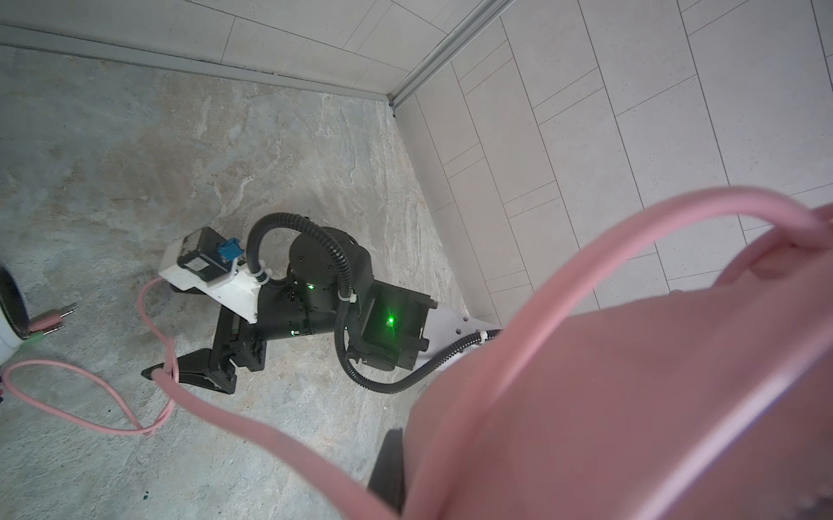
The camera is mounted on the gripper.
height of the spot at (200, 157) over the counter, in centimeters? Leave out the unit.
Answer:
0.0
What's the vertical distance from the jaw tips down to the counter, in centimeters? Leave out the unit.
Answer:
37.4
